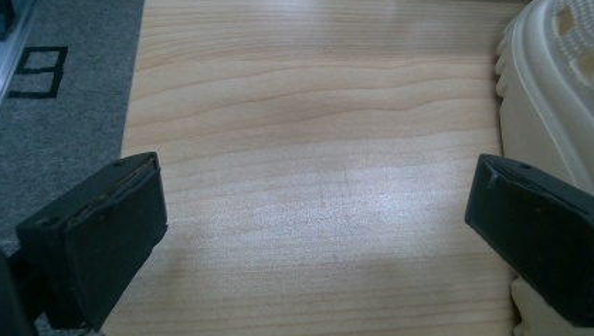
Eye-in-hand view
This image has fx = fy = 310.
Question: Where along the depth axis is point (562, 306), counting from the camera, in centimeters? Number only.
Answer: 6.1

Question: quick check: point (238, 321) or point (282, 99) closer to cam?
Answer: point (238, 321)

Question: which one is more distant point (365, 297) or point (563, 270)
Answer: point (365, 297)

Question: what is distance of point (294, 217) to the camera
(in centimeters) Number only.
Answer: 12.0

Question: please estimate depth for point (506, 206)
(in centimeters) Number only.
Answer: 7.3

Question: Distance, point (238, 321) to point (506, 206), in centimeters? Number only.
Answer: 8.6

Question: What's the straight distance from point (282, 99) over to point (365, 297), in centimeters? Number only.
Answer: 9.1

